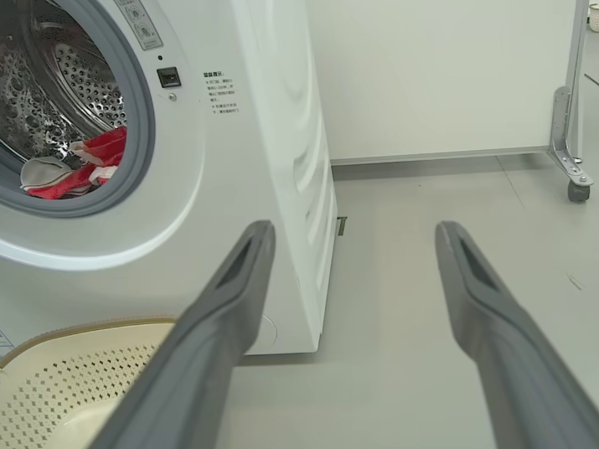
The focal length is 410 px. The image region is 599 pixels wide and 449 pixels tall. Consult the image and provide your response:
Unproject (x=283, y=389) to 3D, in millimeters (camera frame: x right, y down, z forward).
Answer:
(-24, 249, 619)

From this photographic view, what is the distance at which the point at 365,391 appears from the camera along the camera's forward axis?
587mm

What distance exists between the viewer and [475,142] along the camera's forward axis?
1006mm

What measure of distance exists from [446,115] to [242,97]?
69.7cm

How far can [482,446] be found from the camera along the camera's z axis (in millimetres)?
483

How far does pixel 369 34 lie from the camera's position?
2.958 feet

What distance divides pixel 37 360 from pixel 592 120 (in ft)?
5.196

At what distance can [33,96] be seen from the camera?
0.674 m

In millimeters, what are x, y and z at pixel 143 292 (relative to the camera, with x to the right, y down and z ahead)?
(-223, 98, 611)

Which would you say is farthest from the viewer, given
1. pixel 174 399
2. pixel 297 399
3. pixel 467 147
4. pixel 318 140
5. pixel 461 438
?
pixel 467 147

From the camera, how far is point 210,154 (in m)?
0.478

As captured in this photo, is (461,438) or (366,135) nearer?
(461,438)

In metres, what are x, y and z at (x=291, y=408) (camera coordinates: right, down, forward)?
(-0.012, 0.264, 0.590)

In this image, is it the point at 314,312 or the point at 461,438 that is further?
the point at 314,312

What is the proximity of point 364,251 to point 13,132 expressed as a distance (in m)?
0.637

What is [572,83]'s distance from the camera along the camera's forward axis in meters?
0.898

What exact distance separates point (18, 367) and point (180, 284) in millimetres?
249

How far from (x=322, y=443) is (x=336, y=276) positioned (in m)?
0.349

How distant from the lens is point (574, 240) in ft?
2.553

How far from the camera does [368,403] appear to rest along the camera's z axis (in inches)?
22.48

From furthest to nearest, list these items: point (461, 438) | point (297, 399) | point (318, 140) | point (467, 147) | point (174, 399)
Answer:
point (467, 147) > point (318, 140) > point (297, 399) > point (461, 438) > point (174, 399)

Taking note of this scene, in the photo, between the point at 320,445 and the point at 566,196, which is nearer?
the point at 320,445

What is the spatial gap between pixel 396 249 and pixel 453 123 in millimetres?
368
